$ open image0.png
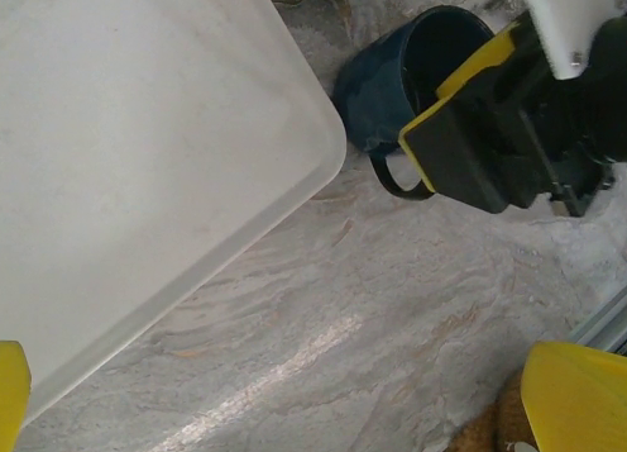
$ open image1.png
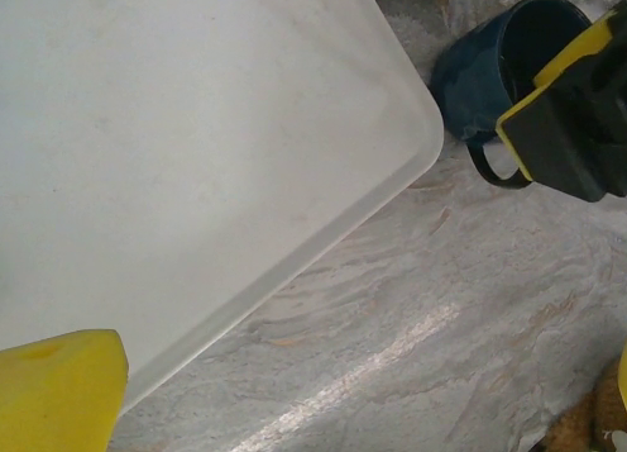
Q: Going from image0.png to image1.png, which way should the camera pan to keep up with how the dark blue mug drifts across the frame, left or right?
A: right
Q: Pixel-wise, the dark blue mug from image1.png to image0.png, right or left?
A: left
